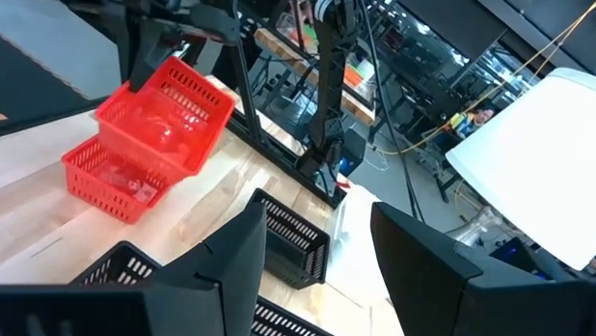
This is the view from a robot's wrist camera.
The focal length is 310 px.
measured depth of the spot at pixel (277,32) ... 1.67 m.
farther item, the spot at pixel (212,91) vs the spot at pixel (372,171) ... The spot at pixel (372,171).
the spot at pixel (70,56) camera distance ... 1.96 m.
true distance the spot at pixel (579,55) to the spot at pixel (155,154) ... 4.24 m.
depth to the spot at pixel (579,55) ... 3.15 m.
